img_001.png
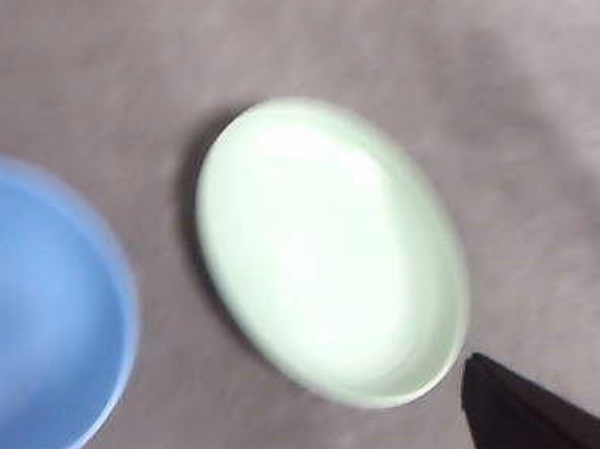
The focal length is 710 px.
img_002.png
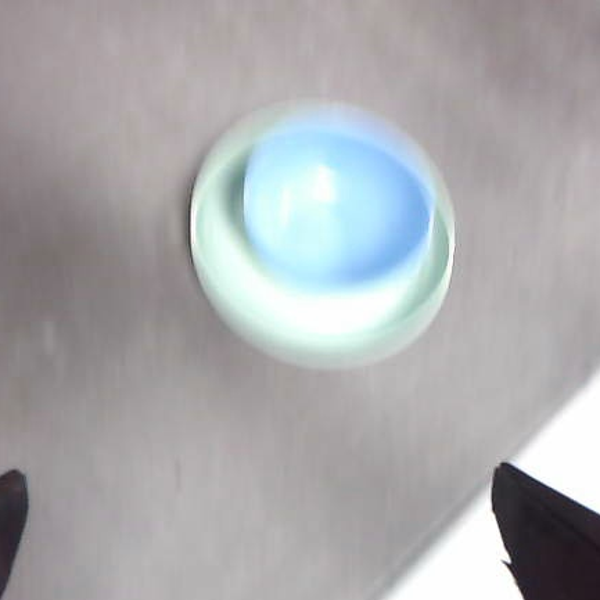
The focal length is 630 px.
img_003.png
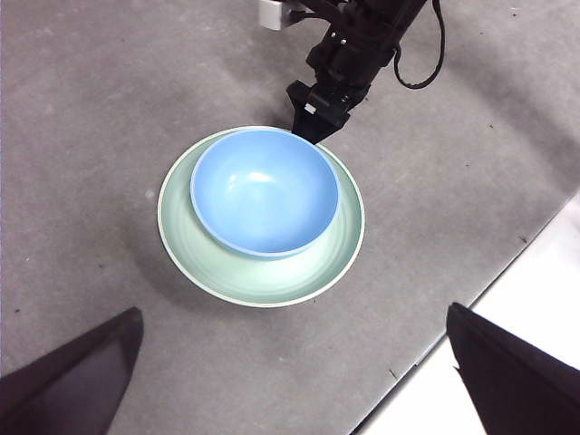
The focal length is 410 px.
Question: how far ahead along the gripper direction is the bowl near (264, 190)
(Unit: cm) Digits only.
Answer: 30.6

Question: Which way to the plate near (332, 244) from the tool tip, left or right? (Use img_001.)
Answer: right

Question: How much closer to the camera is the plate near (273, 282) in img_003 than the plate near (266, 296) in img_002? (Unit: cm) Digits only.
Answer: 9.2

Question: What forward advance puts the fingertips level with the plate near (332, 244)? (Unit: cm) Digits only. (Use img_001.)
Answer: 31.6

